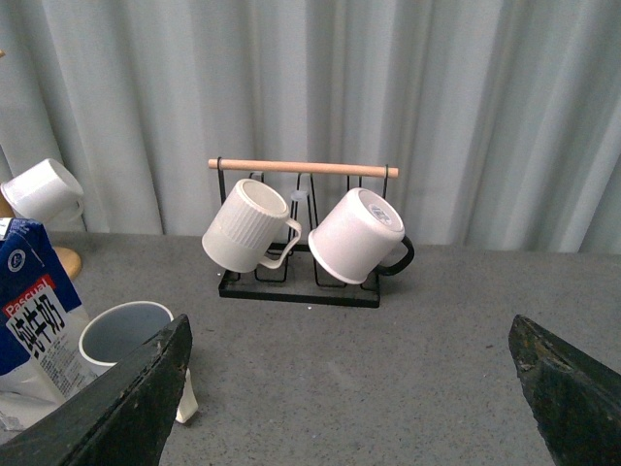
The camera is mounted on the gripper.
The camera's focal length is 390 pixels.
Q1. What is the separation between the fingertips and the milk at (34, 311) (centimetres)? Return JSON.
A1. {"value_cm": 30.5}

